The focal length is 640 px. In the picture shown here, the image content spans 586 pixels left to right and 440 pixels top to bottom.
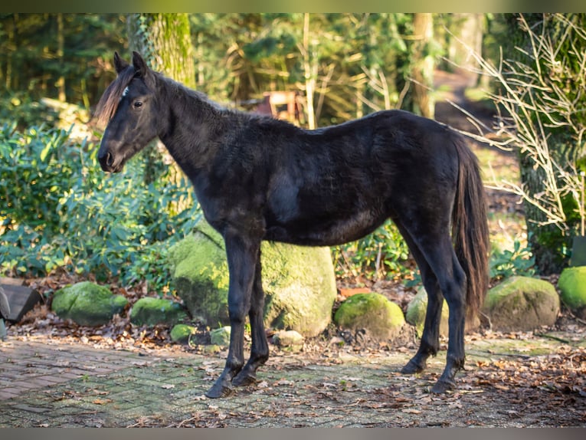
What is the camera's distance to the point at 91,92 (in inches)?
675

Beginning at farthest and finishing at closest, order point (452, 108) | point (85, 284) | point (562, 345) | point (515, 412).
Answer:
point (452, 108) > point (85, 284) > point (562, 345) > point (515, 412)

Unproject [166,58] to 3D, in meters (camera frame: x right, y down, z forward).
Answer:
(-1.64, -2.09, 8.23)

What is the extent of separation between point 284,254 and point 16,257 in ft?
11.5

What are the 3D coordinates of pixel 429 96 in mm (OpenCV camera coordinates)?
(2719, -2467, 12681)

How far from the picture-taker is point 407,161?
15.2 feet

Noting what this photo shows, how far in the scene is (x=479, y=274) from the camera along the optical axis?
481 cm

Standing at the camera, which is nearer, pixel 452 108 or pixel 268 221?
pixel 268 221

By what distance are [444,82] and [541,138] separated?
16.1 m

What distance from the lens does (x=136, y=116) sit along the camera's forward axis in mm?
4495

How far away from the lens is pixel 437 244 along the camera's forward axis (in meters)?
4.61

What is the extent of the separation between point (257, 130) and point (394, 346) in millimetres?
2358

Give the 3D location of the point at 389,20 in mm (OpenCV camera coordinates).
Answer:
(1881, -3888, 12392)

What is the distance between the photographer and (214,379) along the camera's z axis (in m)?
4.86

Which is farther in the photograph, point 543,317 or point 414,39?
point 414,39

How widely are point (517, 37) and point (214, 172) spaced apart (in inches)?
180

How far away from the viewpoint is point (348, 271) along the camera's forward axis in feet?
23.5

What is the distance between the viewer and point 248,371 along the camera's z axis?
4.80 meters

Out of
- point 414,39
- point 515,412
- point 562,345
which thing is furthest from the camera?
point 414,39

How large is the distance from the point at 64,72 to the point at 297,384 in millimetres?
12707

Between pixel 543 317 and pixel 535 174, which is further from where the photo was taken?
pixel 535 174

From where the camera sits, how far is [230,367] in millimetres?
4629

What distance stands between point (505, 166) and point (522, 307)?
8.53 meters
